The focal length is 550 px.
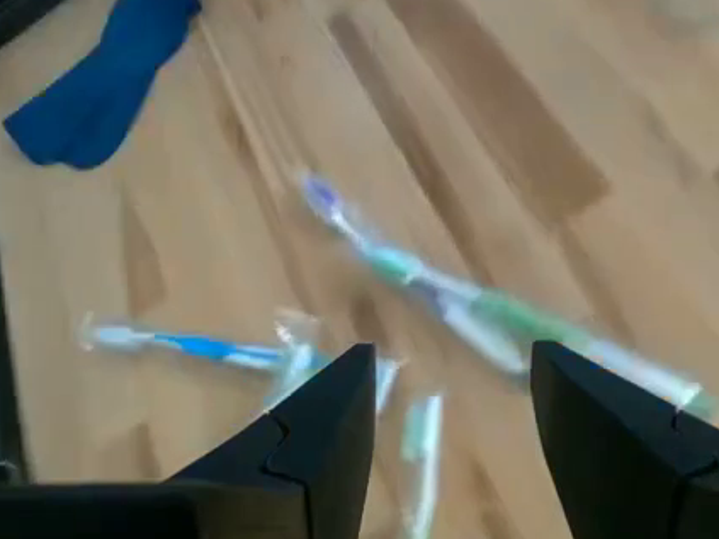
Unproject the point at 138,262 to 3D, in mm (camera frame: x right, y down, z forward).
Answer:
(-152, -5, 398)

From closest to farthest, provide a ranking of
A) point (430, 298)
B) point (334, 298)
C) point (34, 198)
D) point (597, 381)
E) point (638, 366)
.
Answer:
point (597, 381), point (638, 366), point (430, 298), point (334, 298), point (34, 198)

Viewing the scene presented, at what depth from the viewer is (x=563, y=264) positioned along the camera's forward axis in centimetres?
27.9

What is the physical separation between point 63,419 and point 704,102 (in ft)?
1.423

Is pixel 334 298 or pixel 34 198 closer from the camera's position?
pixel 334 298

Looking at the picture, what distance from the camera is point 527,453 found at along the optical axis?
25.8 centimetres

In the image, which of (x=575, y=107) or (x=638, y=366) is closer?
(x=638, y=366)

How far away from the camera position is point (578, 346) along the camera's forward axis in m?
0.259

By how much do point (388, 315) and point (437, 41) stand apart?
185mm

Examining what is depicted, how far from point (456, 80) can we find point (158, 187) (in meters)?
0.227

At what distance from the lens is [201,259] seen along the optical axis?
1.236 feet

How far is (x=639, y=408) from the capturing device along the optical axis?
72mm

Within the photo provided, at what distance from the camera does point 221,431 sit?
0.329 meters

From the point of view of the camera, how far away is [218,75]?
42.9 centimetres

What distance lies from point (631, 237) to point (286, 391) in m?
0.199

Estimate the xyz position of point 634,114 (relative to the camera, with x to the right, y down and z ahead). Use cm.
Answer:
(15.2, -8.5, 28.9)

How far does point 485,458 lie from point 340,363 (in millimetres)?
199

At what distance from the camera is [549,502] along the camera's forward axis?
0.813ft

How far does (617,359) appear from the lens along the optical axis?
25.1cm

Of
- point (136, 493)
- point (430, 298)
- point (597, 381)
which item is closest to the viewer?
point (136, 493)

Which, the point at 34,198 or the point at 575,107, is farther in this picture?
the point at 34,198

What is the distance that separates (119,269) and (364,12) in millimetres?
251

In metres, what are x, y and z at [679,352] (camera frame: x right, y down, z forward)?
(0.150, 0.039, 0.245)
